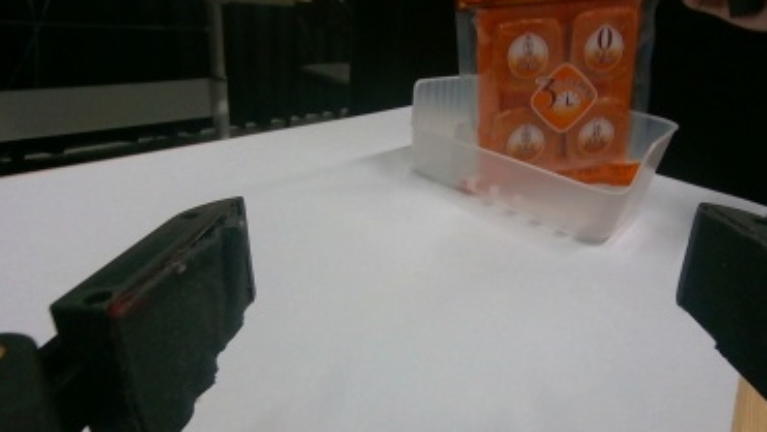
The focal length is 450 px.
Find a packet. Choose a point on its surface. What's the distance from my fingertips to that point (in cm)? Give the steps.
Where the fingertips would meet: at (462, 232), depth ≈ 11.4 cm
Packet: at (557, 11), depth ≈ 39.0 cm
Forward = object depth − fingertip depth = 39.0 − 11.4 = 27.6 cm
Right of the fingertips ≈ 10.6 cm
Down from the fingertips ≈ -17.5 cm
Distance = √(forward² + right² + down²) = √(27.6² + 10.6² + (-17.5)²) = 34.4 cm
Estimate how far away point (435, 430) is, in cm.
20.0
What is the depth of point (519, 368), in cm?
24.1
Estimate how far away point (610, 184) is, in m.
0.43
